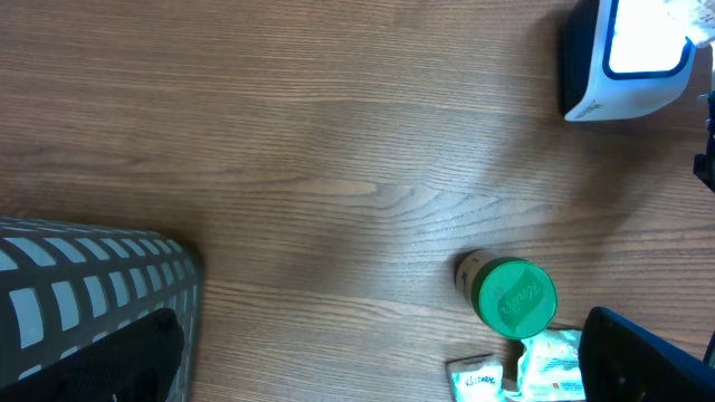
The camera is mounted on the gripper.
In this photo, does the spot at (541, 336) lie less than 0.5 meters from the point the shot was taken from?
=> yes
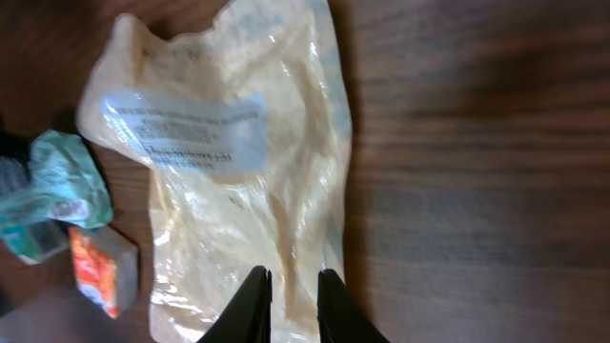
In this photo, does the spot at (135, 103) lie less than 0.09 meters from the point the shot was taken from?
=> no
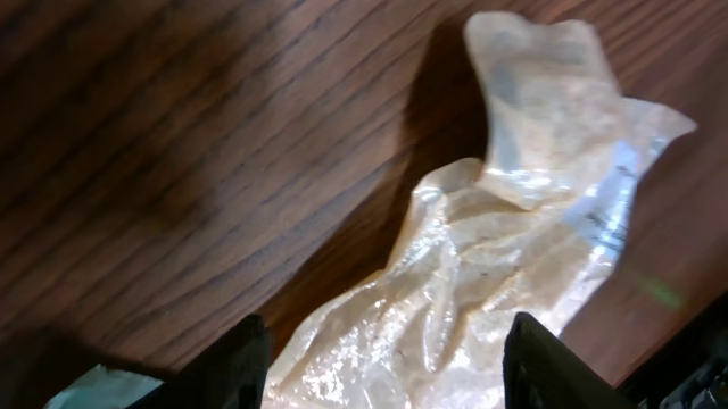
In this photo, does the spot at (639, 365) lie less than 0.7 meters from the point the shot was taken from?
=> yes
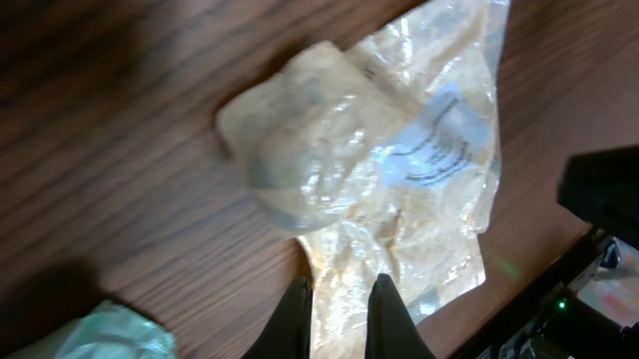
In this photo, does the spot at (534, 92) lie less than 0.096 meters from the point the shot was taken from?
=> no
